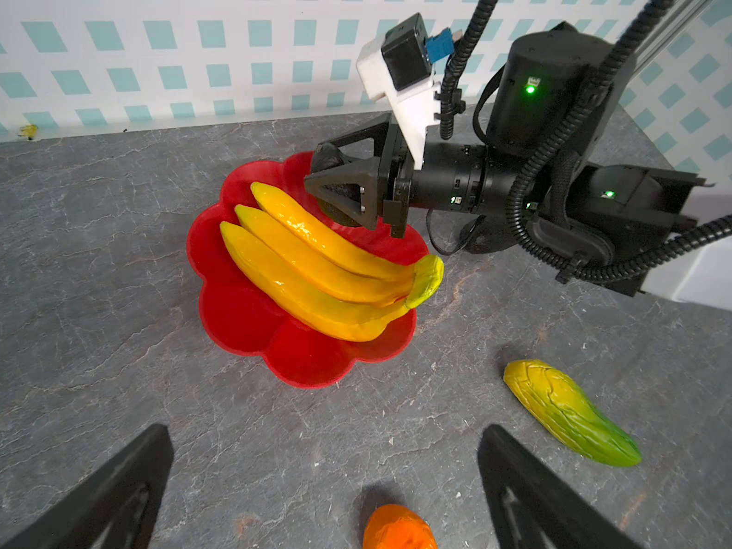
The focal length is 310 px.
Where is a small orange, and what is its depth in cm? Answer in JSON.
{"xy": [396, 533], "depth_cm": 24.7}
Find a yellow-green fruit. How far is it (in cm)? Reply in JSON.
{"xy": [547, 391], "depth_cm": 30.8}
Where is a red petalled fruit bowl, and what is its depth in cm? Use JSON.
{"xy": [245, 322], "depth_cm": 30.8}
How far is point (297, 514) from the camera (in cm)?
27.4
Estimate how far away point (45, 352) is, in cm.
30.0
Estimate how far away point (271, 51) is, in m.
0.43
